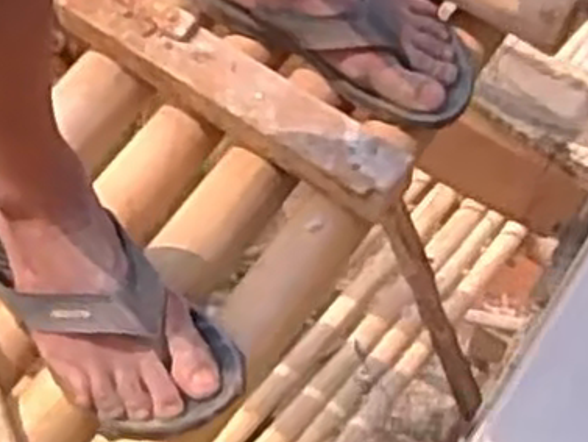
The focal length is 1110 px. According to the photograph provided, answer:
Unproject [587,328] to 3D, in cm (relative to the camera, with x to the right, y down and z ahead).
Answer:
(13.5, 5.0, 53.4)

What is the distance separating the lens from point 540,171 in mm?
1756

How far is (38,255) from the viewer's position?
0.753 meters

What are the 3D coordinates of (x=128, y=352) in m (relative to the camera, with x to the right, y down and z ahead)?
(-0.113, 0.089, 0.748)

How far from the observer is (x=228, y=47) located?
87.2cm

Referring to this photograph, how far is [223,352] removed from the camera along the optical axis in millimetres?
766

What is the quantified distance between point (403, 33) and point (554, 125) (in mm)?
865

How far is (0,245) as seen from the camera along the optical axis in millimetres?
799

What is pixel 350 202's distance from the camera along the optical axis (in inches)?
32.82

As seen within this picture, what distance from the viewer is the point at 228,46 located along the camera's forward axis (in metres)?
0.872

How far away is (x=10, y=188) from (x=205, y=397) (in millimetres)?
195

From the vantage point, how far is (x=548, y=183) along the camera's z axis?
1752 mm

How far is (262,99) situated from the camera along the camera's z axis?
0.854m

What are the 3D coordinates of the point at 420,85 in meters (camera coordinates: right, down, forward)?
(0.098, -0.107, 0.883)

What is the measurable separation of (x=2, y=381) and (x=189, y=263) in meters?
0.166
